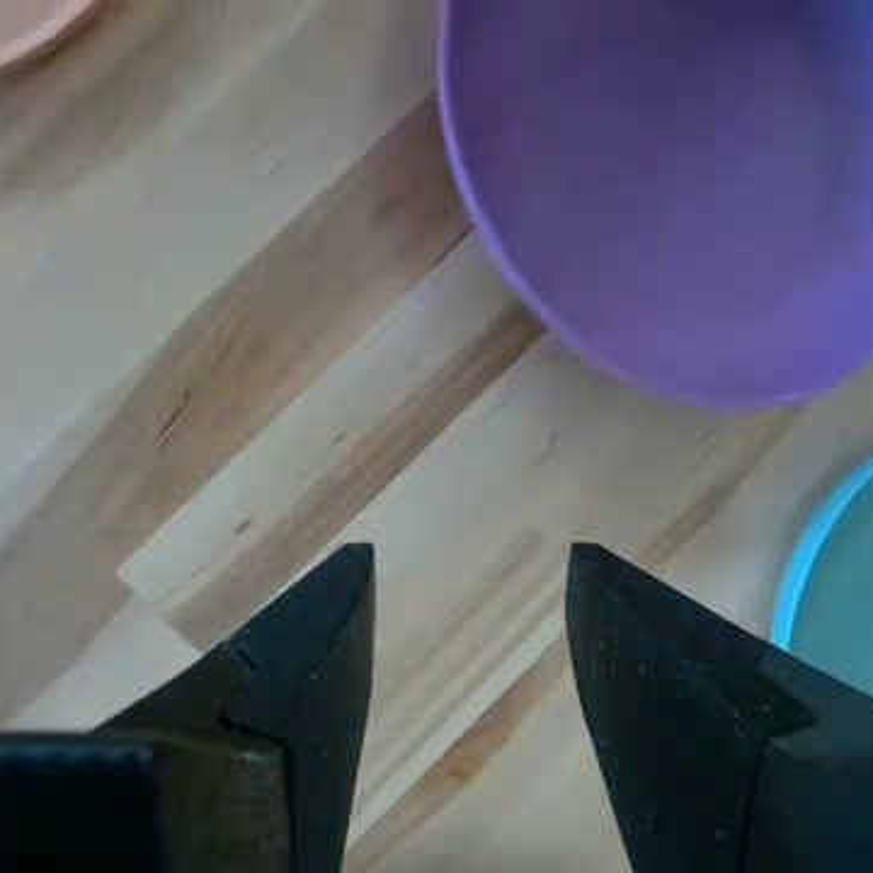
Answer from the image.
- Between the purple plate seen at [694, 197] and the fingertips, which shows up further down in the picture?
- The fingertips
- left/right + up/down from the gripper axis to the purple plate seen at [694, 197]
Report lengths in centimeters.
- 9.5 centimeters to the right / 4.2 centimeters up
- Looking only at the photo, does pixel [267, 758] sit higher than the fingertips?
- No
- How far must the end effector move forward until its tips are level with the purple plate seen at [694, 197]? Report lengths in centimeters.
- About 20.8 centimeters
